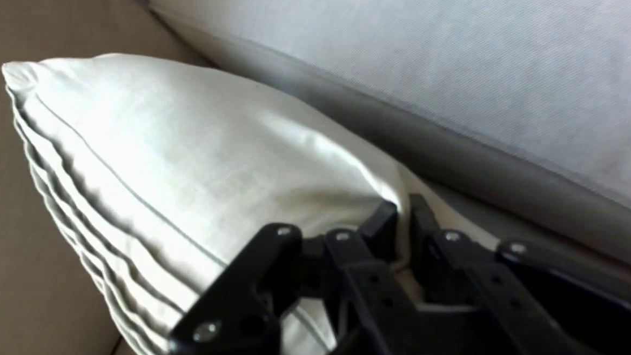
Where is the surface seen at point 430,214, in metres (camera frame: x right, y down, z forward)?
(0.043, 0.014, 0.147)

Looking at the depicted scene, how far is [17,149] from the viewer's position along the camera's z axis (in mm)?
341

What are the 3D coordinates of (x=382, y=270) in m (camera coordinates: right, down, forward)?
(0.017, 0.024, 0.100)

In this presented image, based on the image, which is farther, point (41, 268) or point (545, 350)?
point (41, 268)

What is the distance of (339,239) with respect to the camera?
122 mm

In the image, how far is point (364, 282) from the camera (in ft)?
0.32

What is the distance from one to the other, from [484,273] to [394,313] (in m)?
0.03

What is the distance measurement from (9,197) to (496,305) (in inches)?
15.57

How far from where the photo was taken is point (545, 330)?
7.7 cm

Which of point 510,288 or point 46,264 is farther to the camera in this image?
point 46,264

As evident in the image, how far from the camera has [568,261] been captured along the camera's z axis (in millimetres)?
113

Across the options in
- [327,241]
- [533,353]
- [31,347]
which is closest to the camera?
[533,353]

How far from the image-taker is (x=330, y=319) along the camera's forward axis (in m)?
0.12

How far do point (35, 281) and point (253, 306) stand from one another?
38.4cm

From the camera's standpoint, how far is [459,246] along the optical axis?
0.12 m

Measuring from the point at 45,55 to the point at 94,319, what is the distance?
11.12 inches

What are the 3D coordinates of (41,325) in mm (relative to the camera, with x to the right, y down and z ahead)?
(-272, 147, 395)

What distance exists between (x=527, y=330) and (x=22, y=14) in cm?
40.4

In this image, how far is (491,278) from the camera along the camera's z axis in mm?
97

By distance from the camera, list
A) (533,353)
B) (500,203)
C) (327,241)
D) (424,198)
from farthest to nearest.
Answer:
(500,203)
(424,198)
(327,241)
(533,353)

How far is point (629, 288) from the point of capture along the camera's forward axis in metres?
0.10

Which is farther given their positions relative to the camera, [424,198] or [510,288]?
[424,198]
